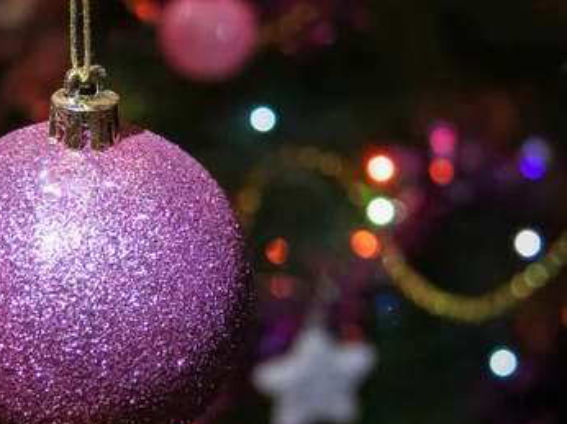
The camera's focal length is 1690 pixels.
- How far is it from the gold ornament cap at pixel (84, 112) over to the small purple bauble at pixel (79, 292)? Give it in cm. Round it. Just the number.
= 3
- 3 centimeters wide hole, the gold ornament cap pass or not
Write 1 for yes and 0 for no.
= 1
